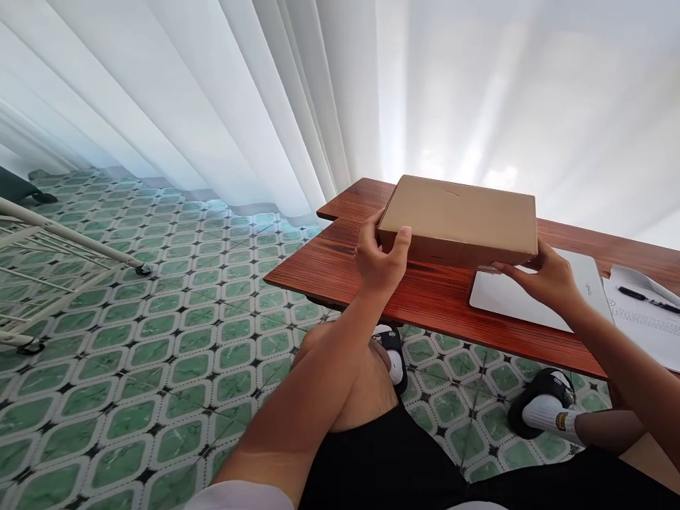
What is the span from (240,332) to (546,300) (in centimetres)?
97.6

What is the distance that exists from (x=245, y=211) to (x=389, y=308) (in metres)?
1.10

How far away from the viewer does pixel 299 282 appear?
1.480 feet

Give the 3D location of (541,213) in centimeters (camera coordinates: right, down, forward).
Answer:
(53.5, -15.6, 47.1)

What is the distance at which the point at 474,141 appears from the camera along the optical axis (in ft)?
1.52

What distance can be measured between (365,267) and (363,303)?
0.193 feet

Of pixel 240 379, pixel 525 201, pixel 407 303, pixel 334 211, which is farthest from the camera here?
pixel 240 379

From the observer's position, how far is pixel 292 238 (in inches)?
49.59

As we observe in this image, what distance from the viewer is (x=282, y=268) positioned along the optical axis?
0.48m

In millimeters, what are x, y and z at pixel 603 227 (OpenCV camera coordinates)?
(697, -104, 405)

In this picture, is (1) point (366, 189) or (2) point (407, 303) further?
(1) point (366, 189)

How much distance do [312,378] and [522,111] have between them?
0.70m

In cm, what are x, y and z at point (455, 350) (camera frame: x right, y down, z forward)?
(39.1, 45.4, 71.3)

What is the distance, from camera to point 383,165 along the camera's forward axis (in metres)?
0.69

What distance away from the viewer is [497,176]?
486 mm

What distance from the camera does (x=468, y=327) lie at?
0.32 metres

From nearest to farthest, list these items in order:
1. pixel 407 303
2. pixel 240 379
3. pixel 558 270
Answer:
pixel 558 270
pixel 407 303
pixel 240 379

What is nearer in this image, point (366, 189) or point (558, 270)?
point (558, 270)

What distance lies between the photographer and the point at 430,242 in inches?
15.99

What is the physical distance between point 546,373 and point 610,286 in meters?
0.52

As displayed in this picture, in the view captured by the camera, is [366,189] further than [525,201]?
Yes

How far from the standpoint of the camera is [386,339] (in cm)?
71.8

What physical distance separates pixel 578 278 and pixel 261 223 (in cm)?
136.4
